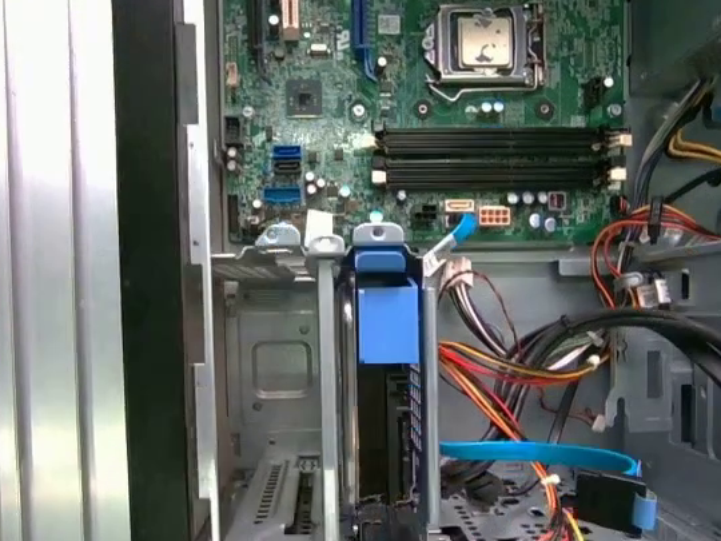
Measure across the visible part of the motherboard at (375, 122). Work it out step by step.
Real span ≈ 24.1 cm
Edge pixels: (223, 122), (622, 122)
Span in the image = 622 - 223 = 399 px
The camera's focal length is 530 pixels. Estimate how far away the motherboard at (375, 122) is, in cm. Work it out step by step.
Distance = focal length · real span / span in the image = 530 · 24.1 / 399 = 32.0 cm
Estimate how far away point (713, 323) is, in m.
0.250
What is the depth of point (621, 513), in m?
0.132
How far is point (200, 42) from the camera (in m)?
0.166
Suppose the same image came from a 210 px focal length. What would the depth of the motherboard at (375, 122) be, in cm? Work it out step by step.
Distance = focal length · real span / span in the image = 210 · 24.1 / 399 = 12.7 cm
